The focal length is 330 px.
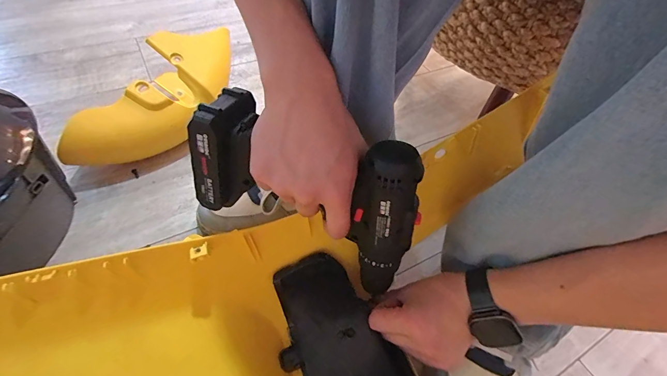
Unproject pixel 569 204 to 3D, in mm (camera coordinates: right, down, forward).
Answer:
(159, 11, 223)

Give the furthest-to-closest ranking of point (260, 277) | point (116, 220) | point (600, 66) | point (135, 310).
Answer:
point (116, 220)
point (260, 277)
point (135, 310)
point (600, 66)

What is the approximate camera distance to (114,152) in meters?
0.505

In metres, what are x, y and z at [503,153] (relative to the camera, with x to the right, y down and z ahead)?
(0.188, -0.038, 0.367)

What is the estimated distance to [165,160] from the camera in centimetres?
57.4

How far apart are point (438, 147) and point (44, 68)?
2.746 feet

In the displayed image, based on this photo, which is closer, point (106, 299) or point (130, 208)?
point (106, 299)

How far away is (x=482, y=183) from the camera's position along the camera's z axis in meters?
0.390

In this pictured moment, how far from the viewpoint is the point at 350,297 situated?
395 millimetres

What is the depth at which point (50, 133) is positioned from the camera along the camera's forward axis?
58.9 cm

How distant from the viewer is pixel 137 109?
0.510m

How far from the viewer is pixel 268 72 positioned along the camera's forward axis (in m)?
0.268

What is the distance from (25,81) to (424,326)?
2.844ft

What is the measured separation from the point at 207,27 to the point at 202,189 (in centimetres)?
77.2

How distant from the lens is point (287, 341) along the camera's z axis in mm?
379

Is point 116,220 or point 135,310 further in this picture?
point 116,220

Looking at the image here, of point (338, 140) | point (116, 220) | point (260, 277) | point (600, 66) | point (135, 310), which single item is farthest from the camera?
point (116, 220)

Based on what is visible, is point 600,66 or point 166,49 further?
point 166,49

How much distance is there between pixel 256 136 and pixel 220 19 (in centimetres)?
82.3

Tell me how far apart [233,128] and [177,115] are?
313 mm

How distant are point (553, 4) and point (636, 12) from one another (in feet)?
0.975

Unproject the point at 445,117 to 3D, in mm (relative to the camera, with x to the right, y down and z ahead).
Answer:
(243, -152, 715)

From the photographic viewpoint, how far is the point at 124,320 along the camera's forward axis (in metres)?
0.291
